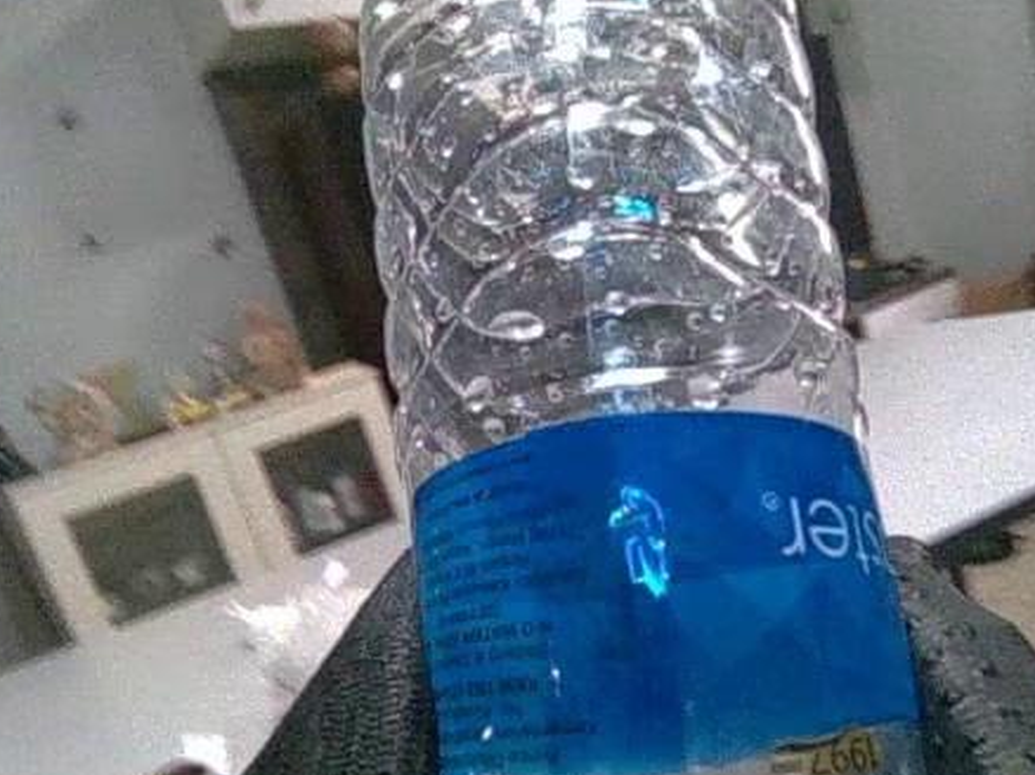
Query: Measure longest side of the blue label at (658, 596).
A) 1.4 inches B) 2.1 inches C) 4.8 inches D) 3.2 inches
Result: A) 1.4 inches
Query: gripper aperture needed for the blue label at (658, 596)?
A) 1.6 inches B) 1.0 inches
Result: B) 1.0 inches
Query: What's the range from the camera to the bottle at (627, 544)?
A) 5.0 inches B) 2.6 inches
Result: B) 2.6 inches
